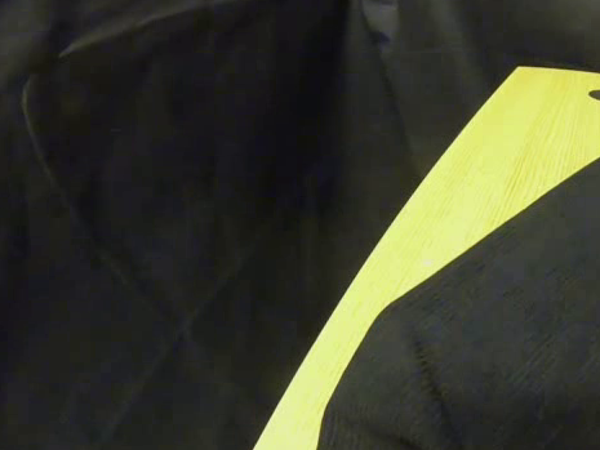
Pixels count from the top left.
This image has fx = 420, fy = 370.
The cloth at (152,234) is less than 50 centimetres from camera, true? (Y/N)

Y.

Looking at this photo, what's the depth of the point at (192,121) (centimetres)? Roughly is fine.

43 centimetres.

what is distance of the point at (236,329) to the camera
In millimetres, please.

449 millimetres.

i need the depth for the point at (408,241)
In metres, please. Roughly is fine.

0.23 metres.

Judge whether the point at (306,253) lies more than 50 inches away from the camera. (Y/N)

N.

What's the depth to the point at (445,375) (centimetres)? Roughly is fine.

14 centimetres.

